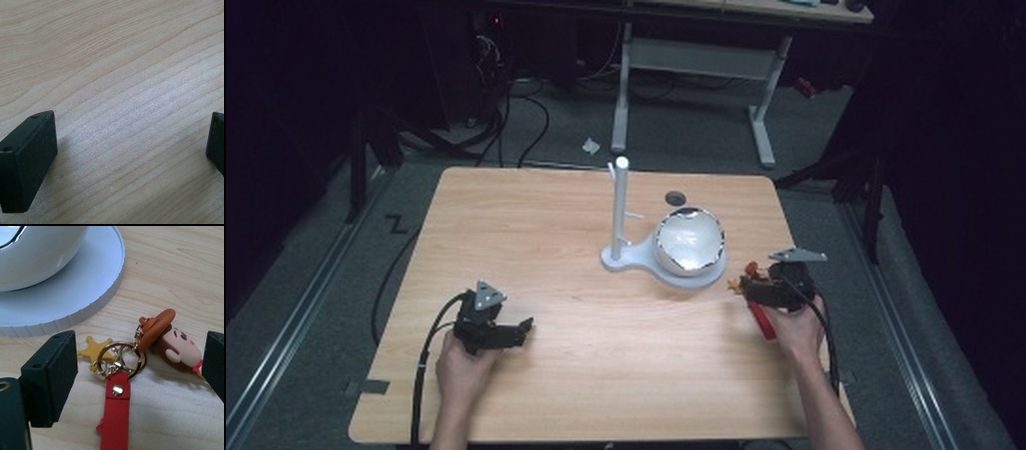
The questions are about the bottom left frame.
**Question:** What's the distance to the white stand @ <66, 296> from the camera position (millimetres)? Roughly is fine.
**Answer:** 163

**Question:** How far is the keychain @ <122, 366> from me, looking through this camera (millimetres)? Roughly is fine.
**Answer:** 142

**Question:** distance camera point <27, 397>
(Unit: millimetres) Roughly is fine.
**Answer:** 69

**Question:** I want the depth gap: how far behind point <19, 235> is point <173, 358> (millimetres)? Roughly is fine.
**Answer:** 26

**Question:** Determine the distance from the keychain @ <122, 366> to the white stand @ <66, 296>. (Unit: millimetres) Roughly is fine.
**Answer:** 72

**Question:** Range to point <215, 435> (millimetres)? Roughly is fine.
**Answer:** 129

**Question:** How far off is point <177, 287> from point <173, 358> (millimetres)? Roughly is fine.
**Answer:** 88

